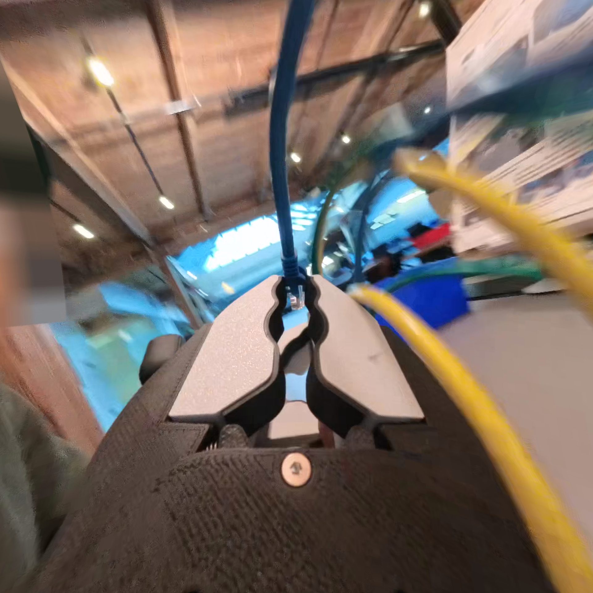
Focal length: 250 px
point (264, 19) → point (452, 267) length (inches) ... 134.0
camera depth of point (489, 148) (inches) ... 15.6
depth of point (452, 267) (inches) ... 17.3
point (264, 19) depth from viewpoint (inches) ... 96.5
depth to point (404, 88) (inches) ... 170.2
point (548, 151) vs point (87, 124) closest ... point (548, 151)
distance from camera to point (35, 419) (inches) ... 11.3
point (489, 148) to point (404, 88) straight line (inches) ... 213.1
